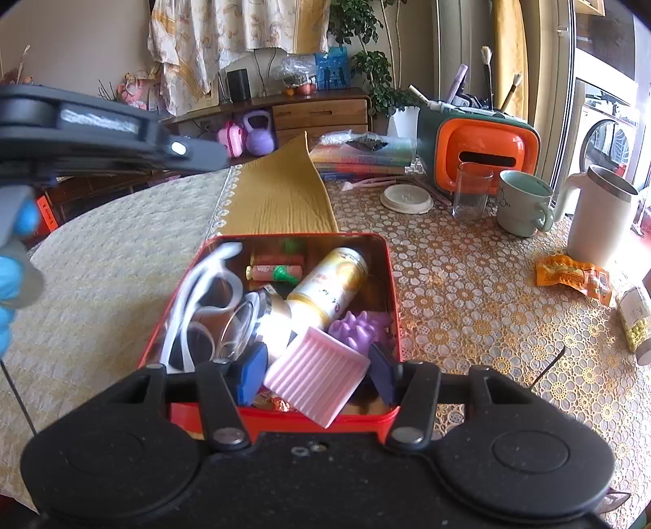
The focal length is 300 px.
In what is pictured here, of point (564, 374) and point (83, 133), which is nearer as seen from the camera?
point (83, 133)

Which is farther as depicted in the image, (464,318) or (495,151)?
(495,151)

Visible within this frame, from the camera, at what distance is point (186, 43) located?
4.165 ft

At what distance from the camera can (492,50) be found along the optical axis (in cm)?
93.9

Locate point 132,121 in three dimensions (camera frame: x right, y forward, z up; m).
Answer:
(-0.071, 0.087, 0.060)

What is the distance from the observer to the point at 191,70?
1.391 metres

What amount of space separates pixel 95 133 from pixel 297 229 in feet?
1.113

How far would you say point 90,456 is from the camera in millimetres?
39

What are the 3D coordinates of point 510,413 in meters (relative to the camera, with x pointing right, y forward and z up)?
(0.045, 0.057, -0.032)

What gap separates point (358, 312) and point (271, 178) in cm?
37.1

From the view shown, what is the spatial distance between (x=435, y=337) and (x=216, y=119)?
6.533ft

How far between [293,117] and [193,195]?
1136 millimetres

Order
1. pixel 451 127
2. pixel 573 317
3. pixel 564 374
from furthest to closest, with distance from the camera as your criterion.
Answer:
pixel 451 127, pixel 573 317, pixel 564 374

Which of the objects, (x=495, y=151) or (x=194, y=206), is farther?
(x=194, y=206)

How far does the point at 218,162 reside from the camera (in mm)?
161

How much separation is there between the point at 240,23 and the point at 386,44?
82.4cm

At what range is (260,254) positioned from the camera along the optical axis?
30.9 cm

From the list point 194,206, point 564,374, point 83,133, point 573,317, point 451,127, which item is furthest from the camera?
point 194,206

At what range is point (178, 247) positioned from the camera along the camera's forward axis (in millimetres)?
409

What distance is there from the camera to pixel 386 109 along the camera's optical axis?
4.480 feet

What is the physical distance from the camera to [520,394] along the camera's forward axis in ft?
0.217

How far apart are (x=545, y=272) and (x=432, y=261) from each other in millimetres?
148

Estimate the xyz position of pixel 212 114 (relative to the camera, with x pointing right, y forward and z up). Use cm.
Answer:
(-61.6, 148.1, 93.7)
